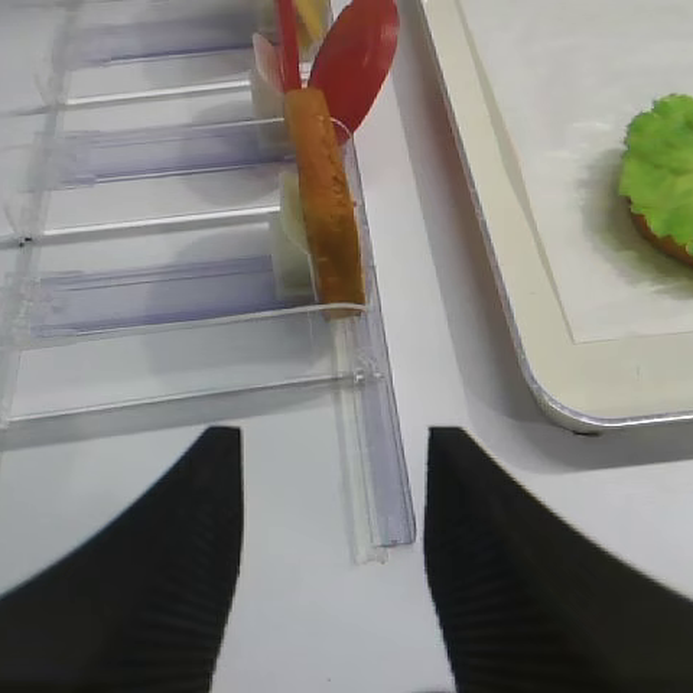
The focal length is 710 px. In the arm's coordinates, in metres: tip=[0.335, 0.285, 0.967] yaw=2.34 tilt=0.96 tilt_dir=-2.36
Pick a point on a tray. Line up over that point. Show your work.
Tray: pixel (536, 314)
Going straight down, the gripper lands at: (343, 642)
Gap right in the image ≈ 0.094 m
Gap up in the image ≈ 0.139 m
Image right, in the arm's axes = (cos(yaw), sin(yaw)) = (cos(2.34), sin(2.34)) = (-0.696, 0.718)
Image up, in the arm's axes = (-sin(yaw), cos(yaw)) = (-0.718, -0.696)
Move = gap right × image right + gap up × image up = 0.094 × (-0.696, 0.718) + 0.139 × (-0.718, -0.696) = (-0.165, -0.029) m
New position = tip + move = (0.335, 0.285) + (-0.165, -0.029) = (0.170, 0.256) m
Length of the move = √((-0.165)² + (-0.029)²) = 0.168 m
Lined up before moving (within 0.02 m)? 0.168 ≥ 0.02, so no
